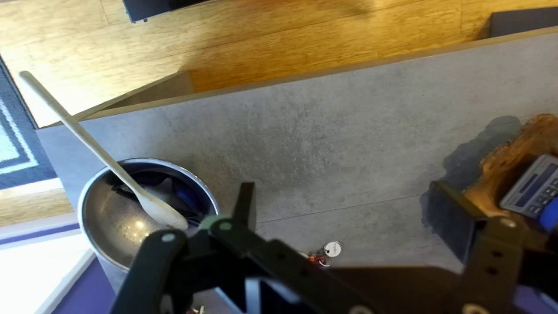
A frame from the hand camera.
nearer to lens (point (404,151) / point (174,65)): point (404,151)
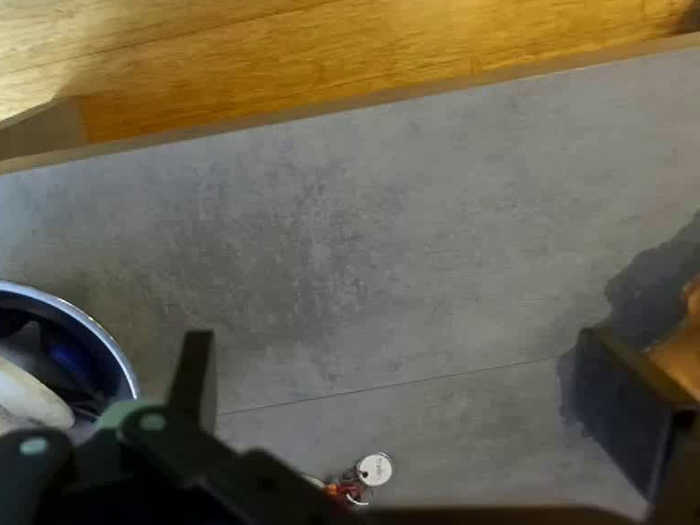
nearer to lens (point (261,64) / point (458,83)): point (458,83)
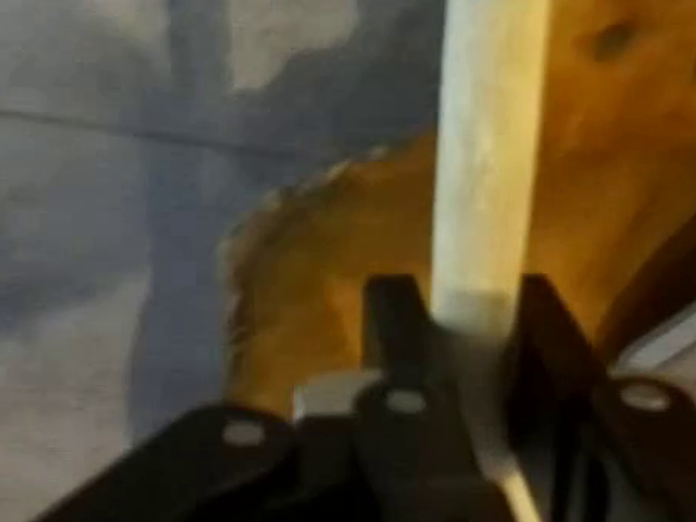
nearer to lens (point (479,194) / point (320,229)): point (479,194)
